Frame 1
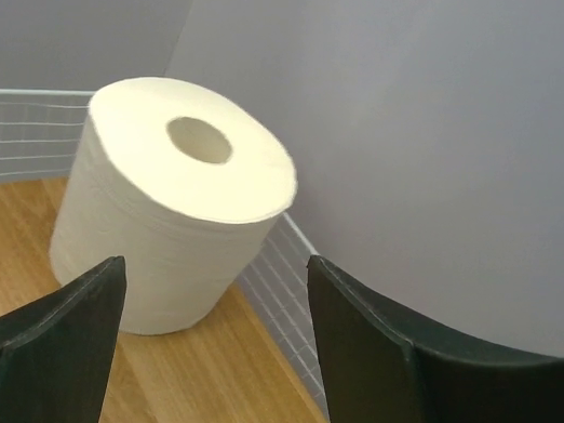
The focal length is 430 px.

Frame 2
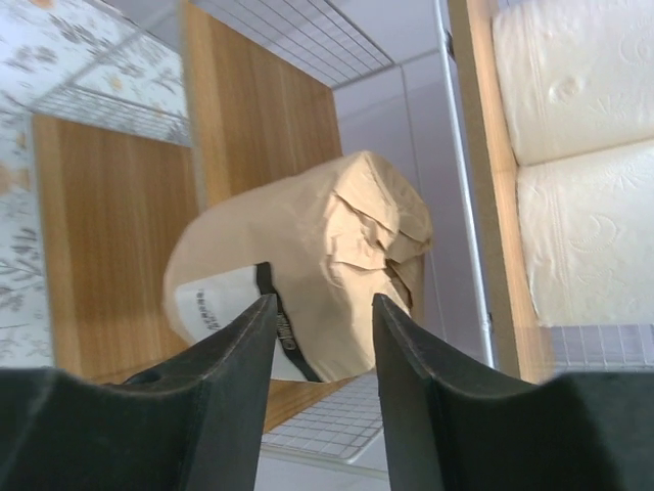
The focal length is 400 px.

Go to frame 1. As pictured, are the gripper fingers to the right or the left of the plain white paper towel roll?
Right.
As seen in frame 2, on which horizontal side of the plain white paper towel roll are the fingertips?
Left.
